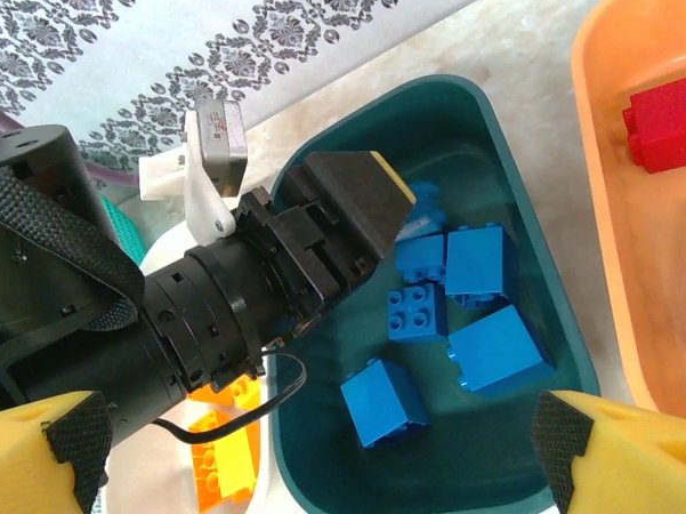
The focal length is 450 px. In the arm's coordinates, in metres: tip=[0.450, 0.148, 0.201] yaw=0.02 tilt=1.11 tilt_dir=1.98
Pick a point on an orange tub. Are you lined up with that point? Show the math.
Orange tub: pixel (629, 50)
Where the gripper would land, going straight down: (549, 464)
Gap right in the picture ≈ 0.099 m
Gap up in the picture ≈ 0.199 m
Picture right, in the arm's axes = (cos(yaw), sin(yaw)) = (cos(0.02), sin(0.02)) = (1.000, 0.020)
Picture up, in the arm's axes = (-sin(yaw), cos(yaw)) = (-0.020, 1.000)
Move = gap right × picture right + gap up × picture up = 0.099 × (1.000, 0.020) + 0.199 × (-0.020, 1.000) = (0.095, 0.201) m
Goal = tip + move = (0.450, 0.148) + (0.095, 0.201) = (0.545, 0.349) m
Distance to move = √(0.095² + 0.201²) = 0.222 m
Lined up (within 0.02 m)? 0.222 ≥ 0.02, so no
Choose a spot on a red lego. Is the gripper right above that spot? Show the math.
Red lego: pixel (654, 119)
Where the gripper would land, going straight down: (549, 464)
Gap right in the picture ≈ 0.095 m
Gap up in the picture ≈ 0.149 m
Picture right, in the arm's axes = (cos(yaw), sin(yaw)) = (cos(0.02), sin(0.02)) = (1.000, 0.020)
Picture up, in the arm's axes = (-sin(yaw), cos(yaw)) = (-0.020, 1.000)
Move = gap right × picture right + gap up × picture up = 0.095 × (1.000, 0.020) + 0.149 × (-0.020, 1.000) = (0.092, 0.151) m
Goal = tip + move = (0.450, 0.148) + (0.092, 0.151) = (0.542, 0.299) m
Distance to move = √(0.092² + 0.151²) = 0.177 m
Lined up (within 0.02 m)? 0.177 ≥ 0.02, so no
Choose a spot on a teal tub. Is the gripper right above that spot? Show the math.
Teal tub: pixel (436, 130)
Where the gripper would land, going straight down: (549, 464)
Gap right in the picture ≈ -0.016 m
Gap up in the picture ≈ 0.210 m
Picture right, in the arm's axes = (cos(yaw), sin(yaw)) = (cos(0.02), sin(0.02)) = (1.000, 0.020)
Picture up, in the arm's axes = (-sin(yaw), cos(yaw)) = (-0.020, 1.000)
Move = gap right × picture right + gap up × picture up = -0.016 × (1.000, 0.020) + 0.210 × (-0.020, 1.000) = (-0.020, 0.210) m
Goal = tip + move = (0.450, 0.148) + (-0.020, 0.210) = (0.430, 0.358) m
Distance to move = √((-0.020)² + 0.210²) = 0.211 m
Lined up (within 0.02 m)? 0.211 ≥ 0.02, so no
